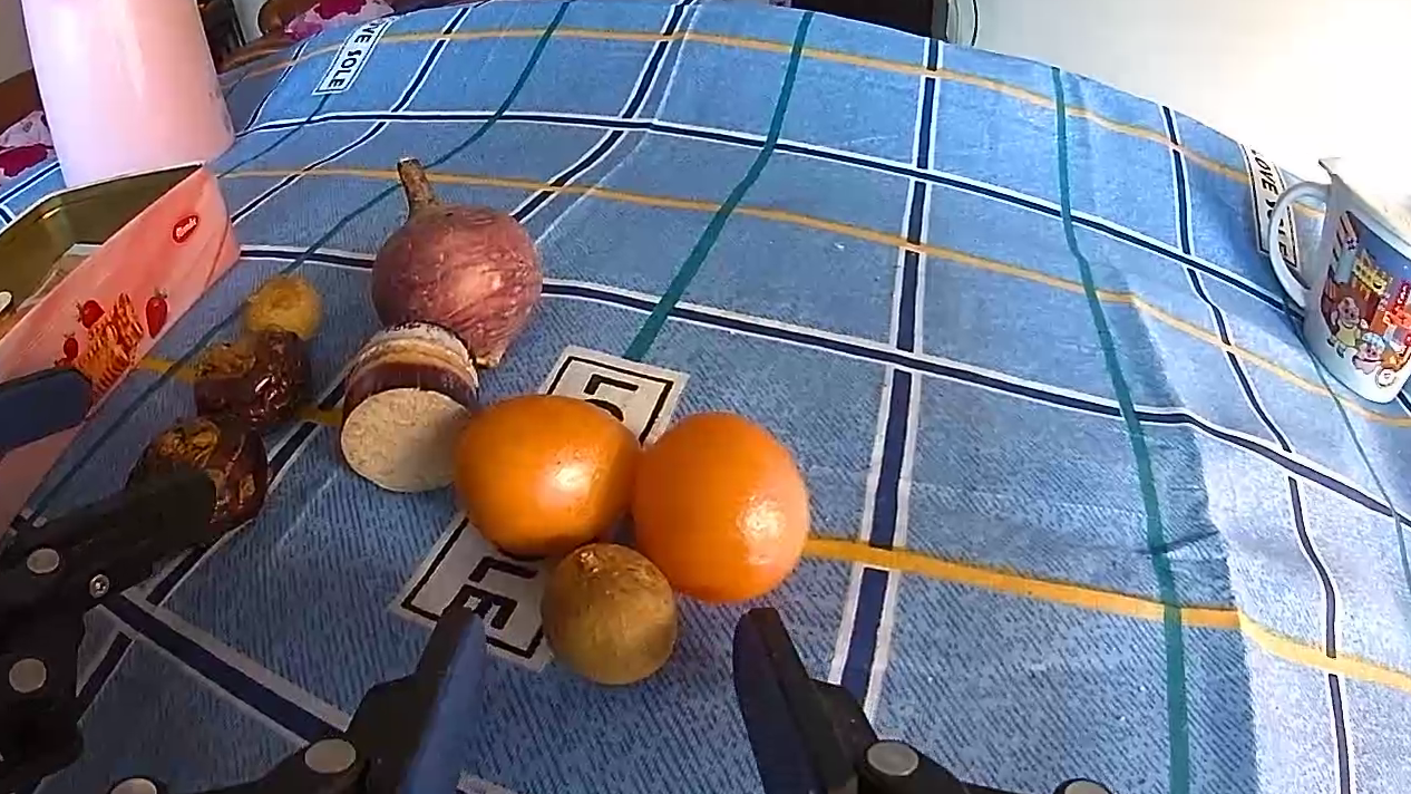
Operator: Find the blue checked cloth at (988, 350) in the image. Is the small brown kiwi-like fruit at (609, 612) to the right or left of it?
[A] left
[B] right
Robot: [A]
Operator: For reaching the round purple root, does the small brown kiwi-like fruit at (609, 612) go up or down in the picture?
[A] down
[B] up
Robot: [B]
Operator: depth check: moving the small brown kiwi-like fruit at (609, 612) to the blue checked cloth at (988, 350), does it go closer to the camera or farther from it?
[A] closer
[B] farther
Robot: [B]
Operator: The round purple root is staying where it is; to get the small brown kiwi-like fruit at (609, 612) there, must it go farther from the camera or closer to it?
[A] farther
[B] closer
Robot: [A]
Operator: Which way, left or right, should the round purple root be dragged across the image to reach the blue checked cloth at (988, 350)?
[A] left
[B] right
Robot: [B]
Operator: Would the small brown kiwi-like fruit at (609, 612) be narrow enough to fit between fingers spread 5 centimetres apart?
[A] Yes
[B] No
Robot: [A]
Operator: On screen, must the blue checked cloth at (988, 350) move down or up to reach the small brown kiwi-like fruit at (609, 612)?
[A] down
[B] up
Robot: [A]
